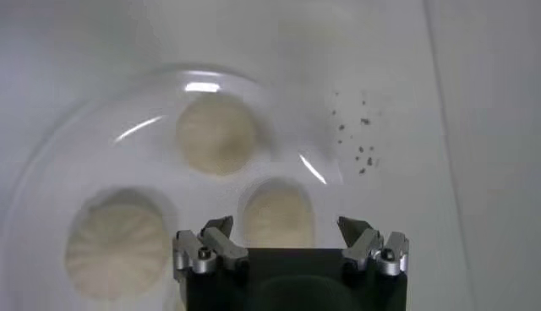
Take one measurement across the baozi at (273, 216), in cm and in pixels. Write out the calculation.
Real size ≈ 7.9 cm
Edge pixels: (243, 216), (314, 216)
Apparent size = 314 - 243 = 71 px
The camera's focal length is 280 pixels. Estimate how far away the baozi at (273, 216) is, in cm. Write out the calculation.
Depth = focal length · real size / apparent size = 280 · 7.9 / 71 = 31.2 cm
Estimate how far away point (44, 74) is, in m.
0.26
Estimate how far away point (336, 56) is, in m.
0.36
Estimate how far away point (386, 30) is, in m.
0.39
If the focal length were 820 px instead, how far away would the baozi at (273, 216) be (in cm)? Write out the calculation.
Depth = focal length · real size / apparent size = 820 · 7.9 / 71 = 91.2 cm
